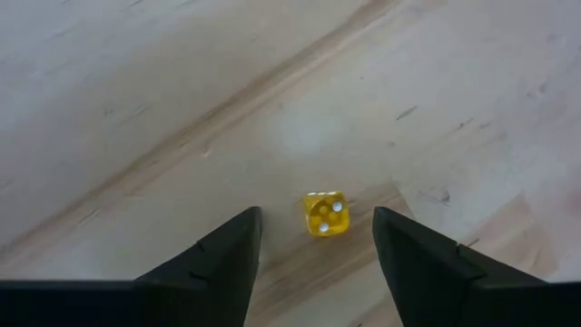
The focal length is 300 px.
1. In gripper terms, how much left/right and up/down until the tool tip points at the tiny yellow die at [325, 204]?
Right: 0.2 cm, then up: 0.6 cm.
